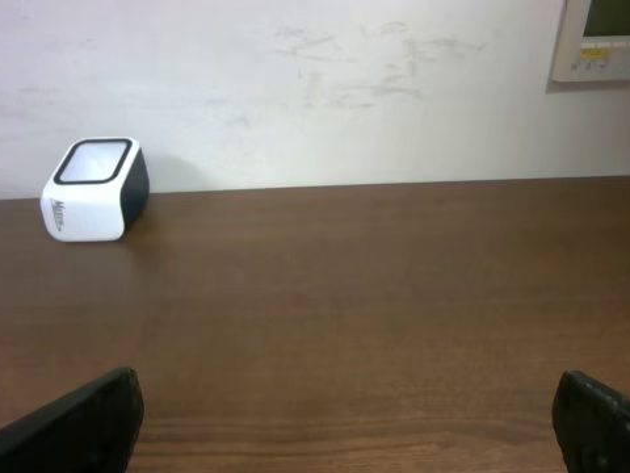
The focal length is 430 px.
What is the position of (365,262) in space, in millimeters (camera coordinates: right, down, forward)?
(55, 27, 454)

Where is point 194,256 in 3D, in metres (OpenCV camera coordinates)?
(-0.131, 0.022, 0.479)

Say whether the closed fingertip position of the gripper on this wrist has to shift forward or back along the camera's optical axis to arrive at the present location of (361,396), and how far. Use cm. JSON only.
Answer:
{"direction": "forward", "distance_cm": 20.7}

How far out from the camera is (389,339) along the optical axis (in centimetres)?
35.0

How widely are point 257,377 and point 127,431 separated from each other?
239 millimetres

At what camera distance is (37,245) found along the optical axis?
1.707 ft

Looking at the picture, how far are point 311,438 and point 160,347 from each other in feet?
0.50

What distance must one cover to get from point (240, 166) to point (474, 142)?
0.34 m

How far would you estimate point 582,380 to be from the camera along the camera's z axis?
3.22 inches

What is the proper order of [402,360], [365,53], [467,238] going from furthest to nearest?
[365,53], [467,238], [402,360]

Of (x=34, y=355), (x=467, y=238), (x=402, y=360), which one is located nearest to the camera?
(x=402, y=360)

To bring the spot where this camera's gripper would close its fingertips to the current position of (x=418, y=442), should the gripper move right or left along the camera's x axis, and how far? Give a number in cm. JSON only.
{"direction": "right", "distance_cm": 5.9}

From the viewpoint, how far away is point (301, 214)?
559 millimetres

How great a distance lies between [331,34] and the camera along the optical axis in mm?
539

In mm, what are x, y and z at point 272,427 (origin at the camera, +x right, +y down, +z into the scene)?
(-28, 127, 285)

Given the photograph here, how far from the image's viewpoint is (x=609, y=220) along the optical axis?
511 mm

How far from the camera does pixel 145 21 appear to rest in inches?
20.98

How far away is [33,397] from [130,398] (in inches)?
11.42

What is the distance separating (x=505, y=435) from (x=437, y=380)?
0.06 meters

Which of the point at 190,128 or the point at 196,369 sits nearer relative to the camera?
the point at 196,369

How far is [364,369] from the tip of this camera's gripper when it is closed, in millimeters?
240

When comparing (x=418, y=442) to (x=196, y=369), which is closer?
(x=418, y=442)

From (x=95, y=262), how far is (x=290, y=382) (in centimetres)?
28.8

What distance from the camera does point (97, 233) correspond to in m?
0.51

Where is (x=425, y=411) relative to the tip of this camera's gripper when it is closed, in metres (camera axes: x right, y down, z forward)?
(0.069, 0.085, 0.191)

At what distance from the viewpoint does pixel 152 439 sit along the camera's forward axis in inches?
11.12

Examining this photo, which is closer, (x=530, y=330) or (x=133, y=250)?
(x=530, y=330)
